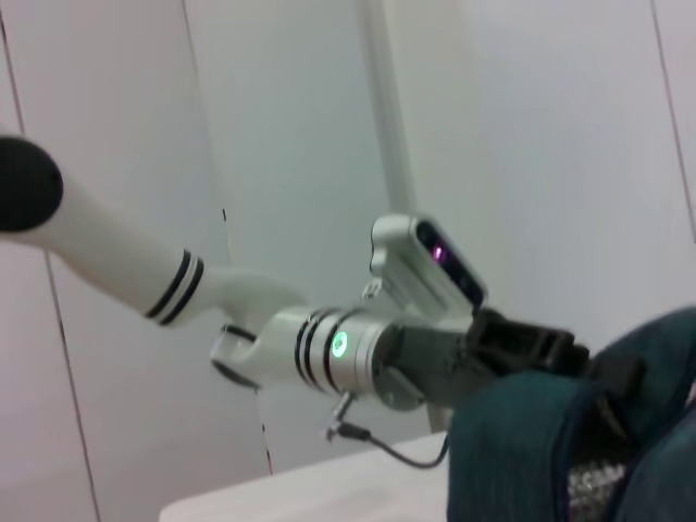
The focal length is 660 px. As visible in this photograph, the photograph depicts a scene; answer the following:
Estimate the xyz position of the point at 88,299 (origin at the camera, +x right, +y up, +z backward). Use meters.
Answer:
(-0.588, -0.081, -1.463)

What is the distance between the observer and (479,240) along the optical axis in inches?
43.76

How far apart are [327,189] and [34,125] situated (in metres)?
0.649

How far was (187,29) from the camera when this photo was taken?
4.828 ft

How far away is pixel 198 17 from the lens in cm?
144.9

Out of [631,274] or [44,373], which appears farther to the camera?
[44,373]

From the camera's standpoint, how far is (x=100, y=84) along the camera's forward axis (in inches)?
57.31

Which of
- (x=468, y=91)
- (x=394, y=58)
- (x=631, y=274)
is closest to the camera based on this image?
(x=631, y=274)

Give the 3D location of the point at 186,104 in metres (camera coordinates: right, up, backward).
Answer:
(-0.377, 0.353, -1.479)

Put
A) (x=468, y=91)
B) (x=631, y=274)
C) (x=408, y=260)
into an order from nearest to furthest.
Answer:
(x=408, y=260), (x=631, y=274), (x=468, y=91)

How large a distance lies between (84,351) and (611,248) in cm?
114.8

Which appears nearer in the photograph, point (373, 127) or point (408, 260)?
point (408, 260)

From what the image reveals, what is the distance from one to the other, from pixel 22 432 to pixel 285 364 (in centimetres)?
115.5

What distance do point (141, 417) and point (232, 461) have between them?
23.0cm

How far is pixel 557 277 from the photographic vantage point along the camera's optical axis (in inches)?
35.51

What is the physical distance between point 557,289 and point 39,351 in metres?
1.113

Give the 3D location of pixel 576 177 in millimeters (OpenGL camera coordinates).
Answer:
(273, 105, -816)

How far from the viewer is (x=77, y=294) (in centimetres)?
145.9

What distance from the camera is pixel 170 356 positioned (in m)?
1.496

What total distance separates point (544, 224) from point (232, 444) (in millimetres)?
957

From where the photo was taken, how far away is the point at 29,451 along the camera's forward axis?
1445mm

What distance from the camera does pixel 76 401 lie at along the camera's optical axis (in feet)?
4.812
